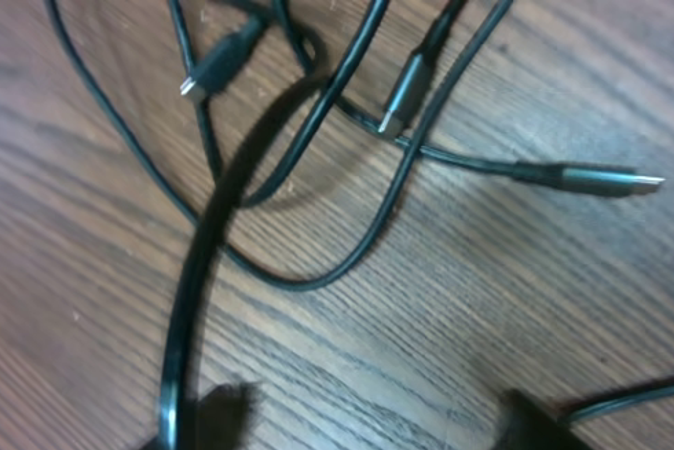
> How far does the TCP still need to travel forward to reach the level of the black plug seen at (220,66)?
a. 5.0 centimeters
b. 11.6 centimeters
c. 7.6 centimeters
b
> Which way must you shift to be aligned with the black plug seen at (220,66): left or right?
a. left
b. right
a
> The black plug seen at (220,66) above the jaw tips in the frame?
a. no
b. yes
b
